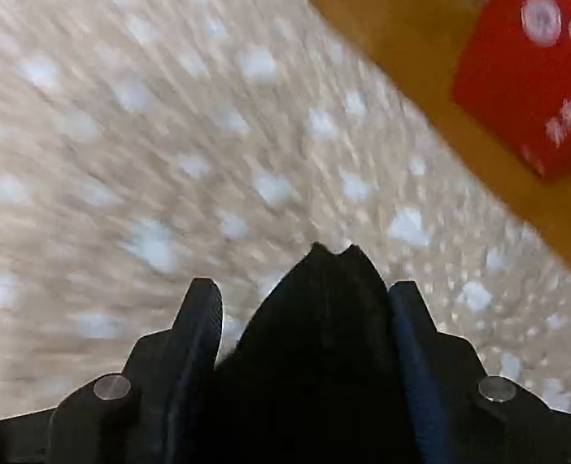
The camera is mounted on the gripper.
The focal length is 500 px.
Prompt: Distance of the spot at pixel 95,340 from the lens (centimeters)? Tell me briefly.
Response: About 15.6 cm from the camera.

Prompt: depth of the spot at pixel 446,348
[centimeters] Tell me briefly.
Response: About 9.4 cm.

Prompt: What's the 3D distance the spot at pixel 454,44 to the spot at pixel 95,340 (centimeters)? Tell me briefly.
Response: About 109.6 cm, straight-line.

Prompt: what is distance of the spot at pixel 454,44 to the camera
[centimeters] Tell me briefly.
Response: Roughly 104.3 cm from the viewpoint.

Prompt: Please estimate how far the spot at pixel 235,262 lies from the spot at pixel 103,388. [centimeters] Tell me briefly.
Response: They're about 10.0 cm apart.

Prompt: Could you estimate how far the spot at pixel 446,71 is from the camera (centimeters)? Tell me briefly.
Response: The camera is 99.8 cm from the spot at pixel 446,71.

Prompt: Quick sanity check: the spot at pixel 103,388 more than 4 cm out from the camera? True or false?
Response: True.

